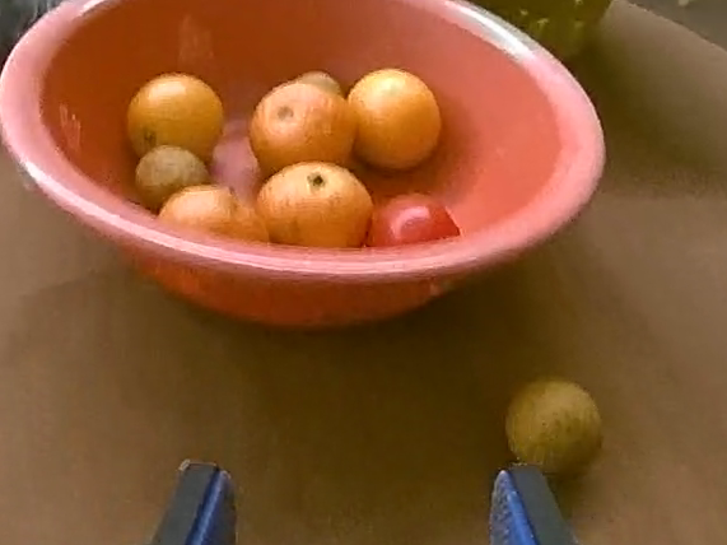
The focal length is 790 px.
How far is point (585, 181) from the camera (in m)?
0.252
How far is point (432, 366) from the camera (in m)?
0.272
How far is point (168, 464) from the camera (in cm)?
22.7
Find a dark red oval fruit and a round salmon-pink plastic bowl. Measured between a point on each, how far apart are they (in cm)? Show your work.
Dark red oval fruit: pixel (416, 217), depth ≈ 27.0 cm
Round salmon-pink plastic bowl: pixel (515, 171), depth ≈ 30.0 cm
Gap in the image plane ≈ 4.6 cm
Depth gap = 30.0 − 27.0 = 3.0 cm
Distance = √(gap in the image plane² + depth gap²) = √(4.6² + 3.0²) = 5.5 cm
